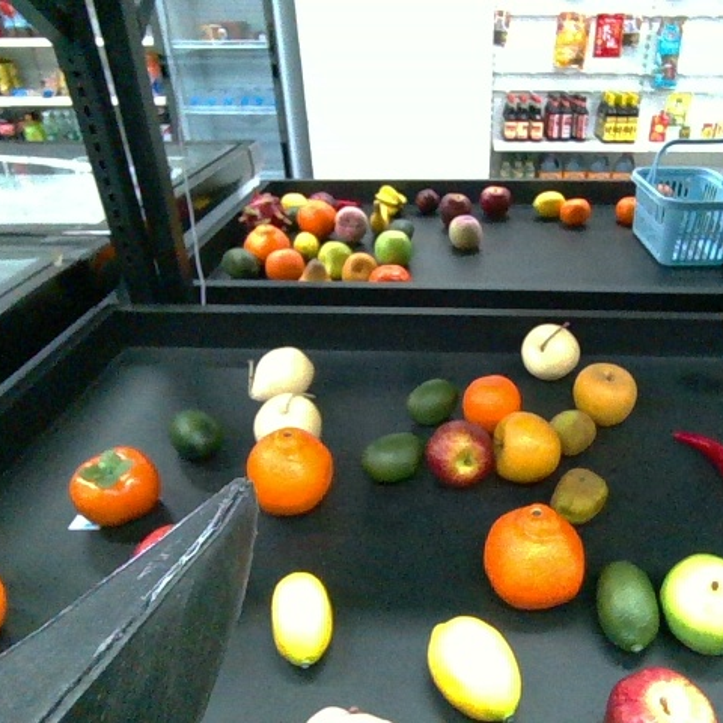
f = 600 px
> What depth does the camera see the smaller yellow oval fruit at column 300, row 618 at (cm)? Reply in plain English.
The depth of the smaller yellow oval fruit at column 300, row 618 is 53.0 centimetres.
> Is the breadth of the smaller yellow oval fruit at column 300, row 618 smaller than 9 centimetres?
Yes
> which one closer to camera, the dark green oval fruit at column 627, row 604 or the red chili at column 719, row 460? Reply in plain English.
The dark green oval fruit at column 627, row 604 and the red chili at column 719, row 460 differ in depth, and the closer of them is the dark green oval fruit.
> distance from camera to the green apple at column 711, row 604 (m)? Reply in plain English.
From the viewpoint of this photo, the green apple at column 711, row 604 is 0.518 metres away.
